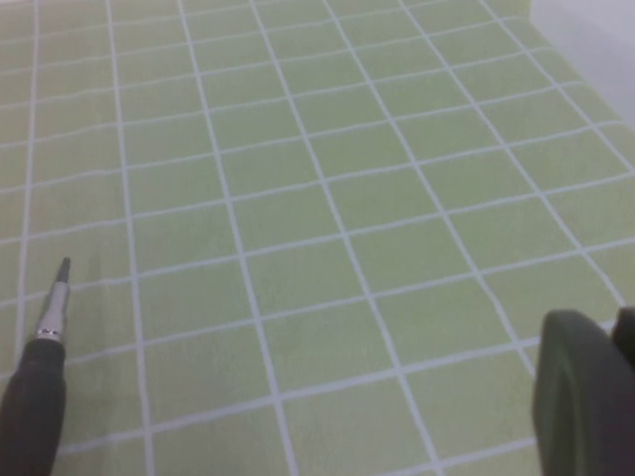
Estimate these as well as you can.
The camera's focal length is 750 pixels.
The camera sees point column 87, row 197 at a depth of 15.0 inches.
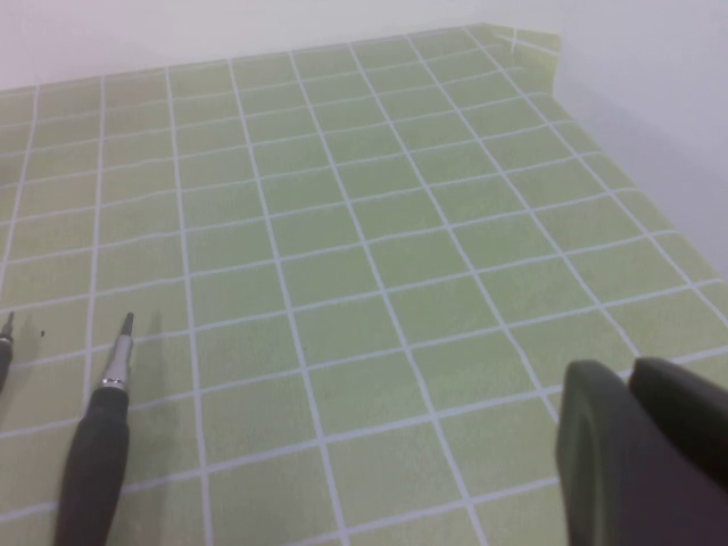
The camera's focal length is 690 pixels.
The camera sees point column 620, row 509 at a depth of 2.9 inches.
